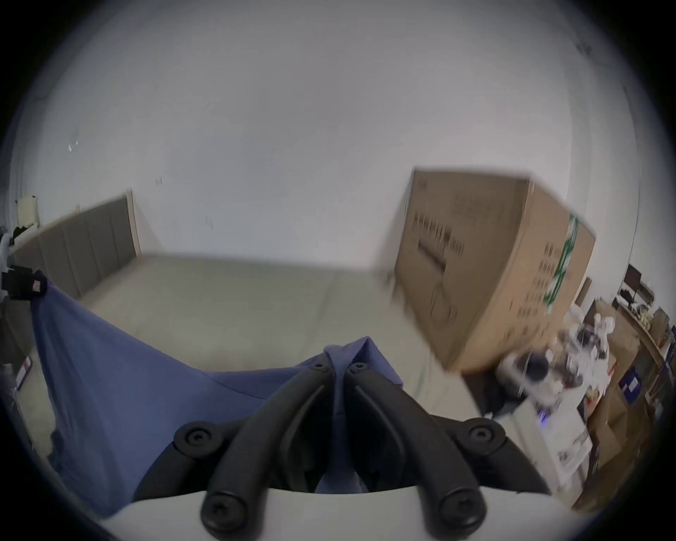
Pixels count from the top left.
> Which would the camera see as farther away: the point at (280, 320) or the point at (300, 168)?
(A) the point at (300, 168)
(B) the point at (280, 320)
(A) the point at (300, 168)
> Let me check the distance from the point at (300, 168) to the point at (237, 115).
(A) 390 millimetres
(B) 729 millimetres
(A) 390 millimetres
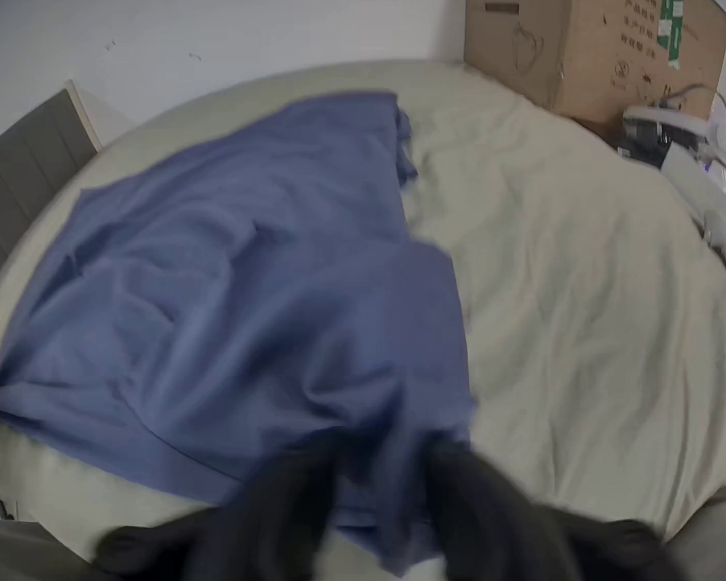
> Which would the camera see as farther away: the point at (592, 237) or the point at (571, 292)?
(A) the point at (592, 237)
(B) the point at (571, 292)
(A) the point at (592, 237)
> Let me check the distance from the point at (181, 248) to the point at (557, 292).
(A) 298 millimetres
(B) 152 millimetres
(A) 298 millimetres
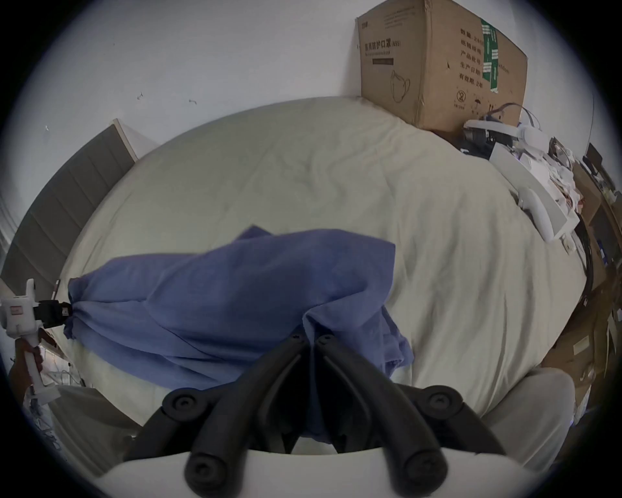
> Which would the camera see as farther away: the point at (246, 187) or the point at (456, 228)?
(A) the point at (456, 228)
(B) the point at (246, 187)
(B) the point at (246, 187)
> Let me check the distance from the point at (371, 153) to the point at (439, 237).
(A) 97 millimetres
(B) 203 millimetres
(B) 203 millimetres
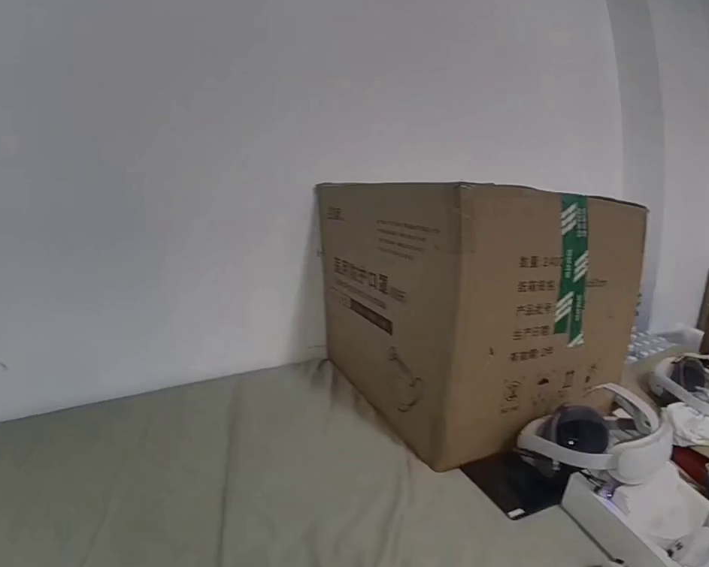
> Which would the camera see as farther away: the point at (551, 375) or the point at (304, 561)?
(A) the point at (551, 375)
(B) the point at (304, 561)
(A) the point at (551, 375)
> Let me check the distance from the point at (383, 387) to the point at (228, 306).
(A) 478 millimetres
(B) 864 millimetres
(A) 478 millimetres
